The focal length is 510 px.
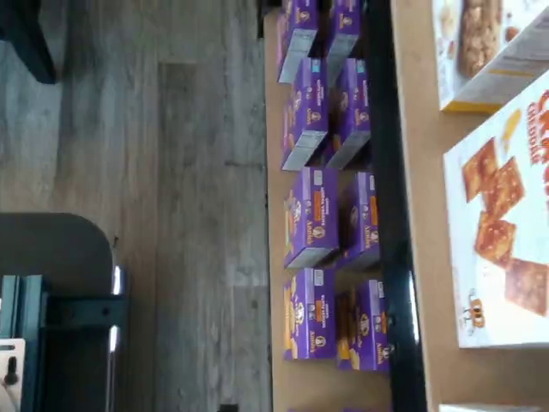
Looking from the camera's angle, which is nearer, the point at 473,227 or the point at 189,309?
the point at 473,227

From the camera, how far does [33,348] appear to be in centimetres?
59.6

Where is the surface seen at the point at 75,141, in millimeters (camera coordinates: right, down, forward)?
(-424, -153, 1072)

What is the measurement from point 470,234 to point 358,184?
1.743 feet

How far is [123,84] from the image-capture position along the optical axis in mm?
1126

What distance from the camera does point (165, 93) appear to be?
44.75 inches

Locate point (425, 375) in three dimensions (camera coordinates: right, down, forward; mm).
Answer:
(96, 107, 348)

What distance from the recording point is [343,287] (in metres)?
0.992

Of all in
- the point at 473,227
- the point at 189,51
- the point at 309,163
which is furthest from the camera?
the point at 189,51

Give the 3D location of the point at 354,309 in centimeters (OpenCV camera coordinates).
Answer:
(12.3, 15.9, 87.4)

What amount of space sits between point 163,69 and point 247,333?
23.77 inches

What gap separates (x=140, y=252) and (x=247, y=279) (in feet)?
0.725

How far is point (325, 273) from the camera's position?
0.813m

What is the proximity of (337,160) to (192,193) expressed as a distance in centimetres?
31.2

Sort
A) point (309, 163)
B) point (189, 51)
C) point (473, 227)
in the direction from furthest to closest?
point (189, 51), point (309, 163), point (473, 227)

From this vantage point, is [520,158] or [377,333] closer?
[520,158]

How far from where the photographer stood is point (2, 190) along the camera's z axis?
1.020m

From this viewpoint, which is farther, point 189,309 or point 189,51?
point 189,51

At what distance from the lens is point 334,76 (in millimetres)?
1040

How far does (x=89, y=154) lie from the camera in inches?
42.12

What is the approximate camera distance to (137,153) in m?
1.089

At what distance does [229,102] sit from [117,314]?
630 mm

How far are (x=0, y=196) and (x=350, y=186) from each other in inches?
26.72
